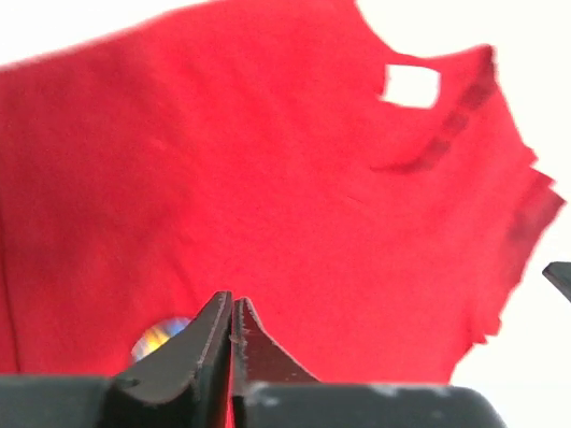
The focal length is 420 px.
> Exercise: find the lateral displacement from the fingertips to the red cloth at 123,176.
Approximately 4.4 centimetres left.
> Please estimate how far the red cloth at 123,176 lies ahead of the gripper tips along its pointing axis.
4.7 centimetres forward.
